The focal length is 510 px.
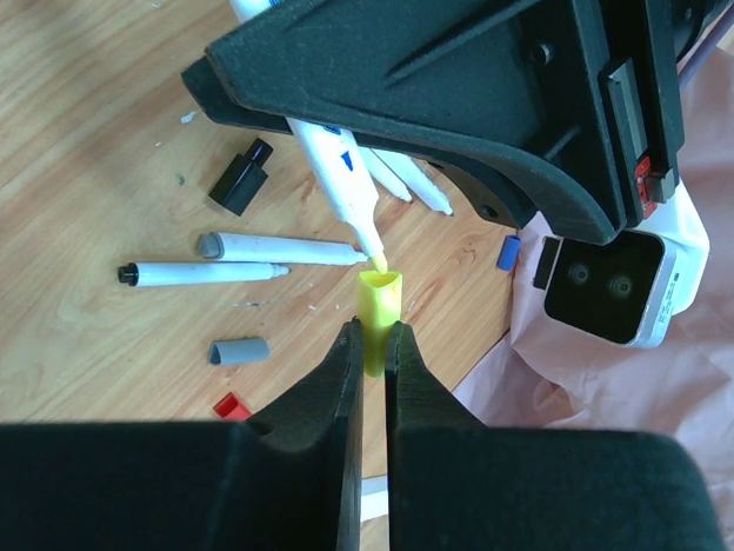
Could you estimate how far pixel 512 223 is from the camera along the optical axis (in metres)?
0.181

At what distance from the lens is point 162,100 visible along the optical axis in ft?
0.633

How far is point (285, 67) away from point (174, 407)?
0.217m

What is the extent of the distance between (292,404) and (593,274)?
14.1 cm

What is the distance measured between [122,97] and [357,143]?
0.104 metres

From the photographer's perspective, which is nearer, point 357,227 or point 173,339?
point 357,227

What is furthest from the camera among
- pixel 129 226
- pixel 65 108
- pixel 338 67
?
pixel 129 226

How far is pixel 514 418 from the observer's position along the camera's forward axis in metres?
0.538

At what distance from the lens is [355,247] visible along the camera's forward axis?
302 mm

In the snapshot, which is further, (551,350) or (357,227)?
(551,350)

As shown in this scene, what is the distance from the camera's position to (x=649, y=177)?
0.142m

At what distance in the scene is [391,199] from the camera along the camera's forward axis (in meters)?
0.306

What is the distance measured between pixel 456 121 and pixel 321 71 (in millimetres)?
37

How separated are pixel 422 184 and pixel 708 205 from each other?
226 mm

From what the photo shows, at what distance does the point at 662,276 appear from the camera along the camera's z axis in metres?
0.168

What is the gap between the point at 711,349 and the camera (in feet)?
1.180

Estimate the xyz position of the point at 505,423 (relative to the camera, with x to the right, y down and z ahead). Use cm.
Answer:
(15.2, 16.1, 54.4)

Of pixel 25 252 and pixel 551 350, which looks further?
pixel 551 350

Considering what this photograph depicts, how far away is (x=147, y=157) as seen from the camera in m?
0.200

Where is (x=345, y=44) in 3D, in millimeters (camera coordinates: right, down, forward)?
(-4, -48, 104)

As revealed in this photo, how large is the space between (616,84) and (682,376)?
0.332m

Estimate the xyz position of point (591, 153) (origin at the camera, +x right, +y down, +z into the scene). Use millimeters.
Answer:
(62, -34, 135)

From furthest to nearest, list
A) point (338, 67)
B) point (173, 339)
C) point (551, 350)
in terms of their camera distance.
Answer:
point (551, 350), point (173, 339), point (338, 67)
